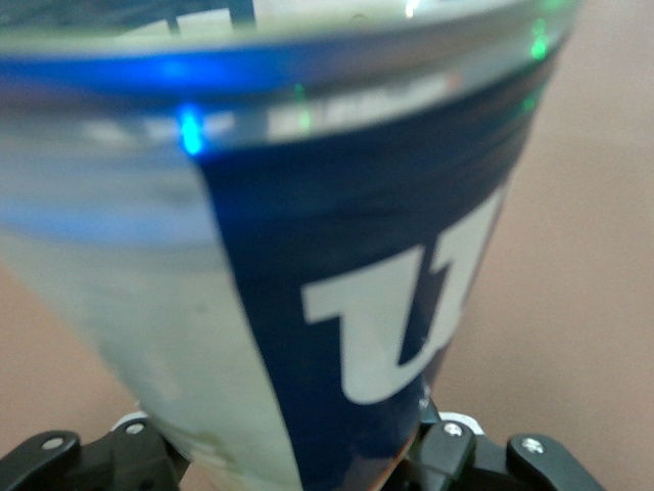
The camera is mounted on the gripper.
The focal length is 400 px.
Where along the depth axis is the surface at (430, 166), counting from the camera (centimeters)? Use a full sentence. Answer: The distance between the lens and the surface at (430, 166) is 12.6 centimetres.
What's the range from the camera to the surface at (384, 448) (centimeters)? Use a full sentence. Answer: The image puts the surface at (384, 448) at a depth of 8.4 centimetres.
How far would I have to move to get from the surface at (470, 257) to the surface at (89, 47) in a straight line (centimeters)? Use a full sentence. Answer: Taking depth into account, the surface at (470, 257) and the surface at (89, 47) are 24.0 centimetres apart.
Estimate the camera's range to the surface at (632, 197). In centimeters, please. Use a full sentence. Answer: The image puts the surface at (632, 197) at a depth of 33.1 centimetres.
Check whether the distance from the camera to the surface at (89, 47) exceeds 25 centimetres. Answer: No
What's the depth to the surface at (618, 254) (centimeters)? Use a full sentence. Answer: The scene depth at the surface at (618, 254) is 28.7 centimetres.
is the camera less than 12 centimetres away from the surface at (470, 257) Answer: No
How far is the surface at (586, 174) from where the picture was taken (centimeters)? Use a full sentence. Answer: By my estimate, the surface at (586, 174) is 35.5 centimetres from the camera.
